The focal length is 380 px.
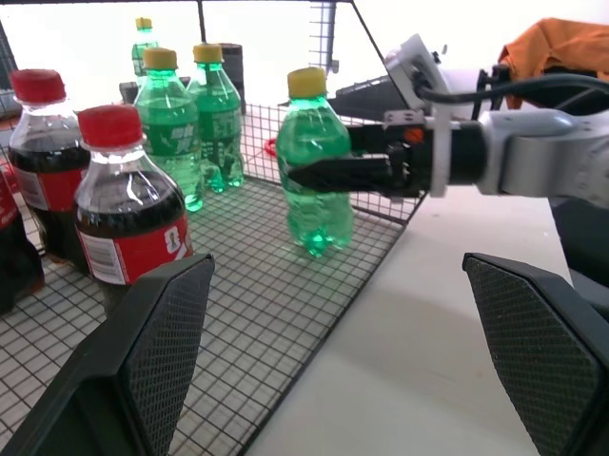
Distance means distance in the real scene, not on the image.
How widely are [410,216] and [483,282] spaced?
326 millimetres

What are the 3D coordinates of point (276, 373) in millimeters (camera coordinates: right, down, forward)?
(-17, 93, 244)

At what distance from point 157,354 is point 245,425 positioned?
0.562 feet

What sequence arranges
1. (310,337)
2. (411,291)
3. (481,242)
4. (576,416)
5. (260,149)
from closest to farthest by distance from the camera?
(576,416), (310,337), (411,291), (481,242), (260,149)

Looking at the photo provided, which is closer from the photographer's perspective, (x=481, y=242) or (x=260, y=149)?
(x=481, y=242)

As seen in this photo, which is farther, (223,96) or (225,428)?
(223,96)

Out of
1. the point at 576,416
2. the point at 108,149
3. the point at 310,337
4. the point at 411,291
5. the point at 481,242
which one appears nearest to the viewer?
the point at 576,416

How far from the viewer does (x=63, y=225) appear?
0.287m

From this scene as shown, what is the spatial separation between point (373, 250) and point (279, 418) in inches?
7.42

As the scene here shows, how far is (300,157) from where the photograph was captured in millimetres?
296

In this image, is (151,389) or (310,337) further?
(310,337)

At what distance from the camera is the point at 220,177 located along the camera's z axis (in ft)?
1.454

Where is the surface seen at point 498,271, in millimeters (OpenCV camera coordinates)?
(45, 10, 87)

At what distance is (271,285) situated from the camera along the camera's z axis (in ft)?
1.031

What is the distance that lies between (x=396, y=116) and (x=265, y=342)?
0.660 ft

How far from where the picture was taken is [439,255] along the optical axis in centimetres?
36.2

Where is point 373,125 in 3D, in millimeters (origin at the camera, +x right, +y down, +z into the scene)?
(61, -91, 327)

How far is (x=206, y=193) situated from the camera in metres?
0.451

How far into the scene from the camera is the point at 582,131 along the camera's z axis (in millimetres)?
241

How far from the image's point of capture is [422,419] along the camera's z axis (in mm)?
221

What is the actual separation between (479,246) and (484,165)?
0.140 m

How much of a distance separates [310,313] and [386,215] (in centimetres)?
17.0

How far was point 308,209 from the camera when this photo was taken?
0.325m
